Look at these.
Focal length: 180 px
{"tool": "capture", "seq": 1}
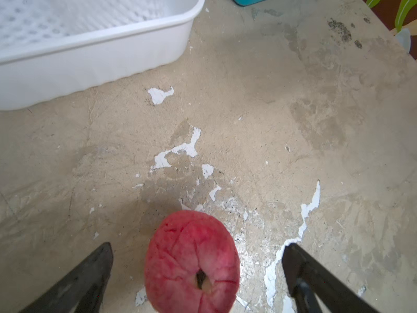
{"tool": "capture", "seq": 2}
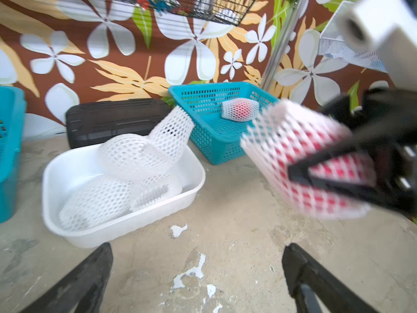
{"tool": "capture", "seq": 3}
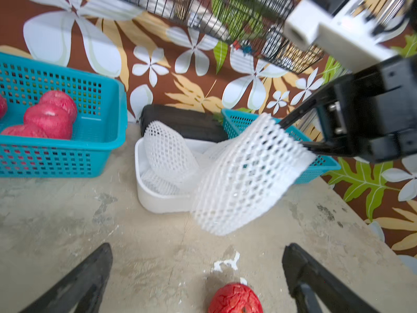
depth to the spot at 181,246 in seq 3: 0.306 metres
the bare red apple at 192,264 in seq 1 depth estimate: 0.101 metres
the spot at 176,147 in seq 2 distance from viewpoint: 0.333 metres
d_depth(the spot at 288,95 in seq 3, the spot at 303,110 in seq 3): 0.544 metres
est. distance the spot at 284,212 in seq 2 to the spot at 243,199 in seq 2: 0.092 metres
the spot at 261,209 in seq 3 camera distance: 0.177 metres
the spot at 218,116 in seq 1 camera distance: 0.213 metres
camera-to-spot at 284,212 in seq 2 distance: 0.395 metres
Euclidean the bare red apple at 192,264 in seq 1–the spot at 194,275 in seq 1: 0.007 metres
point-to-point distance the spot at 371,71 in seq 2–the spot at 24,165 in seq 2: 0.874 metres
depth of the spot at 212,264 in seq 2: 0.283 metres
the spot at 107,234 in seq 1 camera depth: 0.145 metres
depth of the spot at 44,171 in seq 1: 0.144 metres
